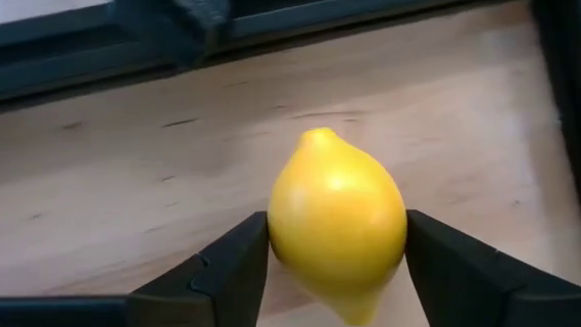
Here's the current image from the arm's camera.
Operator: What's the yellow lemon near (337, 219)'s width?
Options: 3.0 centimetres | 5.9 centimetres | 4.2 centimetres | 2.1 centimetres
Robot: 4.2 centimetres
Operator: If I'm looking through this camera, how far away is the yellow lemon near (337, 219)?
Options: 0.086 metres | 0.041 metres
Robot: 0.086 metres
